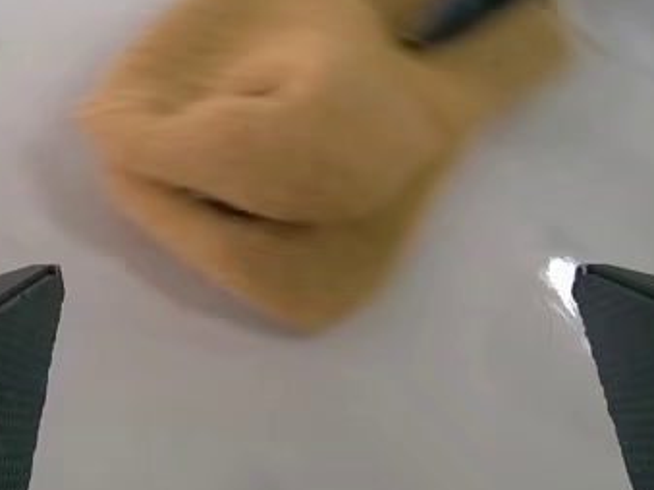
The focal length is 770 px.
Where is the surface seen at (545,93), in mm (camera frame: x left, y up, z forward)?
(-66, 47, 241)

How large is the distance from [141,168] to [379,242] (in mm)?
51

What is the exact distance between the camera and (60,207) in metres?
0.146

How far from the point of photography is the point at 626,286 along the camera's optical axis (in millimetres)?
97

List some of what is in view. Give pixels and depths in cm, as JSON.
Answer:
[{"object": "sock", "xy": [309, 147], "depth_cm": 14.8}]

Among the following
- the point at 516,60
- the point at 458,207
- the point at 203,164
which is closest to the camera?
the point at 203,164

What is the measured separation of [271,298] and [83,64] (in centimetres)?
7.4

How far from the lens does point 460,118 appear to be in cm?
20.3

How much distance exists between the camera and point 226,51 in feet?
0.572

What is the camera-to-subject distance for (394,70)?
0.624 feet

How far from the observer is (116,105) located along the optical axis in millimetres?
152

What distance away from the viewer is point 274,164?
145mm

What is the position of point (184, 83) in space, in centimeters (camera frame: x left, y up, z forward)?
(3.1, 3.5, 16.2)

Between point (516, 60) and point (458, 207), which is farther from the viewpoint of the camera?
point (516, 60)

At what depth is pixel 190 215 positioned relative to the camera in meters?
0.148

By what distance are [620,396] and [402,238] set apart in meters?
0.076

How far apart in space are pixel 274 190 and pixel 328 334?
0.031 metres

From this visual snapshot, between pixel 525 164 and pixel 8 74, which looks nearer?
pixel 8 74
